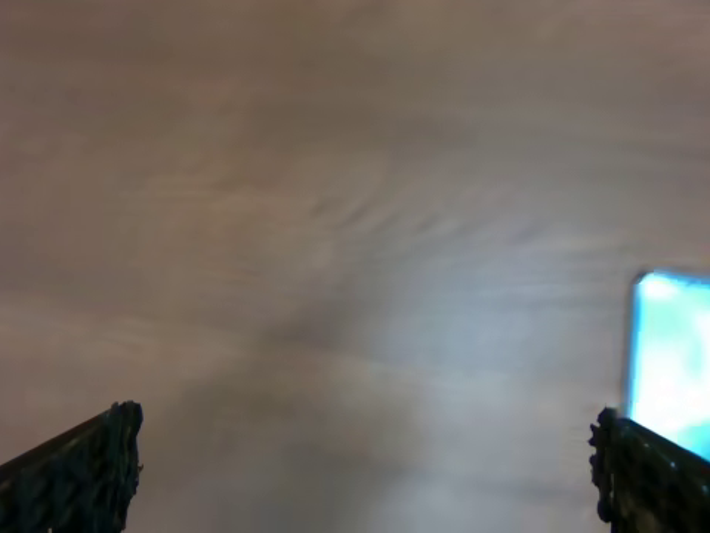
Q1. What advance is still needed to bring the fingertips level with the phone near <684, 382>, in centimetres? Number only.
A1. 20.9

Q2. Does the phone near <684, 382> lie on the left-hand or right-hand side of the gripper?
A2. right

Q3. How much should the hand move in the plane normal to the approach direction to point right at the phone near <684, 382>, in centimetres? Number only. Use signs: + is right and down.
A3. 23.2, 16.0

